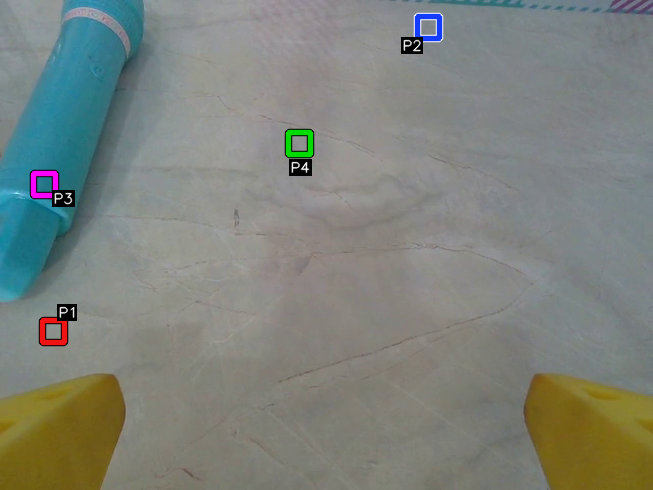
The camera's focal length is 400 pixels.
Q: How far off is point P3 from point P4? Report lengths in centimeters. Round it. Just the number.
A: 12
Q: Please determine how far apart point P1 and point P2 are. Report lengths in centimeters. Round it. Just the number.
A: 33
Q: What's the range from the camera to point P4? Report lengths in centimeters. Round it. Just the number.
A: 23
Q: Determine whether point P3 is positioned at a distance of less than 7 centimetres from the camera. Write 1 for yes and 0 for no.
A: 0
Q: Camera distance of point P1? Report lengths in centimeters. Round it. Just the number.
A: 15
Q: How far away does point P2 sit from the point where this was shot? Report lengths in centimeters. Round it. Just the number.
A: 32
